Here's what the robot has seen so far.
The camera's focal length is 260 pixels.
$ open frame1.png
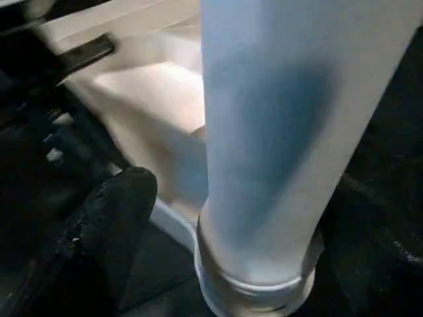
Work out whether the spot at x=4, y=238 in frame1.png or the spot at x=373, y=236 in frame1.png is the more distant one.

the spot at x=4, y=238 in frame1.png

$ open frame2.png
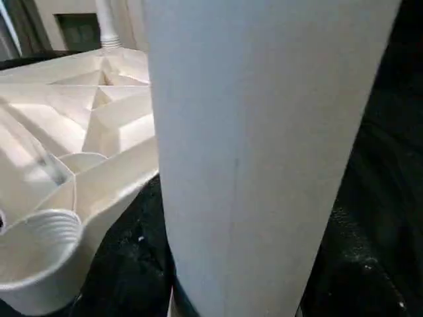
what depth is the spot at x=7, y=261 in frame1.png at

about 6.3 inches

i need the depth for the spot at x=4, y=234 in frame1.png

about 6.8 inches

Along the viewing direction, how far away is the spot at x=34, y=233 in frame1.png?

about 6.9 inches

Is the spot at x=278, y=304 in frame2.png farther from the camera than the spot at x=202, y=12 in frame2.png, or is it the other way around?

the spot at x=278, y=304 in frame2.png

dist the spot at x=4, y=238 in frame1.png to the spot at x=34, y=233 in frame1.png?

about 0.7 inches

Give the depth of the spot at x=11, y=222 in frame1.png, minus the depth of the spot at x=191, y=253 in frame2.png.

4.4 inches

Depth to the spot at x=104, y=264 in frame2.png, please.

about 2.4 inches

